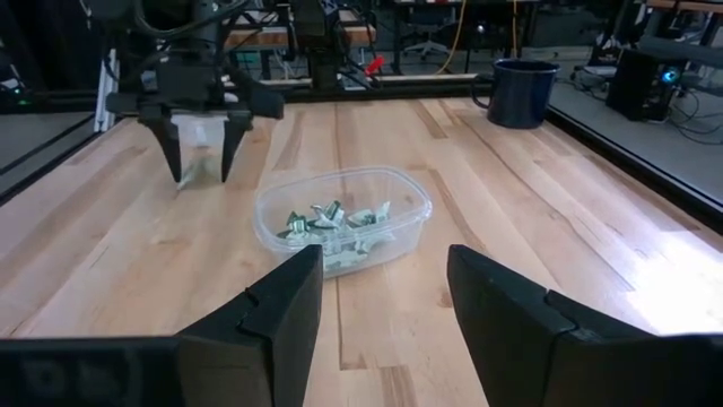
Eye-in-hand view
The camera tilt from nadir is 57°.
